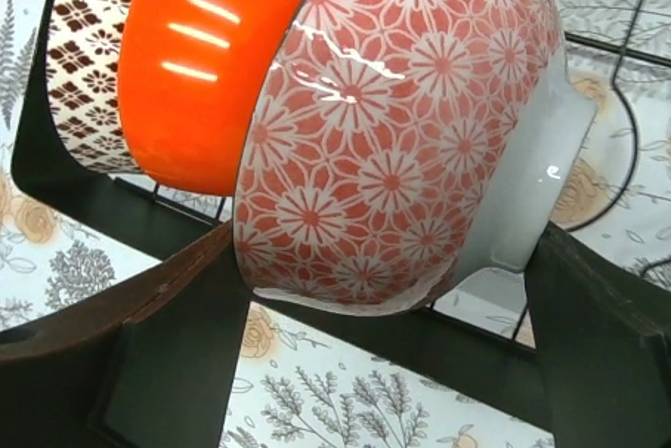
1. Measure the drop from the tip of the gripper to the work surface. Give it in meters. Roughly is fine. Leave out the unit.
0.11
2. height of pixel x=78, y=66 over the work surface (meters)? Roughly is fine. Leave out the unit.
0.12
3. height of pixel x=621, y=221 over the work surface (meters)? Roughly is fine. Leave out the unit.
0.00
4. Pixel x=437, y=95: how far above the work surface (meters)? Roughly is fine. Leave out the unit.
0.15
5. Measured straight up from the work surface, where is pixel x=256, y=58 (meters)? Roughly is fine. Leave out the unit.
0.10
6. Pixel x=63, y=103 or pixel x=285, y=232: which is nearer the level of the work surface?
pixel x=63, y=103
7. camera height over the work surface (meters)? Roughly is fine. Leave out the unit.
0.25
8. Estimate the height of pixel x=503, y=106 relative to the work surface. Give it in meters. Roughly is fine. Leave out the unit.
0.14
